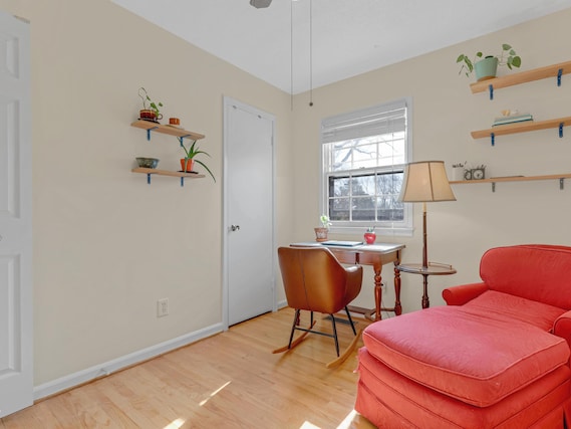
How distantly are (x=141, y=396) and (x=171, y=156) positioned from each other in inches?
66.2

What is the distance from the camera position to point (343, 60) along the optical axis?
9.94 ft

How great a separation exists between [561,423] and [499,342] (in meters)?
0.53

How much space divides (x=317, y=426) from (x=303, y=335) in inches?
42.5

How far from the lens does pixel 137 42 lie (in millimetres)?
2352

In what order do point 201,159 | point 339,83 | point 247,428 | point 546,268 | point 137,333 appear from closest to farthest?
1. point 247,428
2. point 546,268
3. point 137,333
4. point 201,159
5. point 339,83

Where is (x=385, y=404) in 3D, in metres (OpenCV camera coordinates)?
(0.48, 0.90, 1.50)

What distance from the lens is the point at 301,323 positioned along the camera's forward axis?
3.11 metres

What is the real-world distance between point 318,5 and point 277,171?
5.59 feet

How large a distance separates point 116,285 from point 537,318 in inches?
101

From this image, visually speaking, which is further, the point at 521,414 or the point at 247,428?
the point at 247,428

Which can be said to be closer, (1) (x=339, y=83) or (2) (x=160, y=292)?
(2) (x=160, y=292)

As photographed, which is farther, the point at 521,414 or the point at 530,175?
the point at 530,175

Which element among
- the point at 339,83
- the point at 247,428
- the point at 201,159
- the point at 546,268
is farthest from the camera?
the point at 339,83

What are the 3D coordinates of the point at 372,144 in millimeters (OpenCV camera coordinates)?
(893, -718, 3236)

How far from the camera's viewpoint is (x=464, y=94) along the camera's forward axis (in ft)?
8.74

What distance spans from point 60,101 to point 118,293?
4.23 ft

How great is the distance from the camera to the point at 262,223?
11.2ft

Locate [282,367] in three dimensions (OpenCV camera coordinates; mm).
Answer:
(-20, 1064, 2217)

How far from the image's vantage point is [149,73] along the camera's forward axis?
241 cm

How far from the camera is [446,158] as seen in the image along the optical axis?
2758 millimetres

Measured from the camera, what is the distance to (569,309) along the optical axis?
5.77 ft

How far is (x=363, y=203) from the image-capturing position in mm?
3331
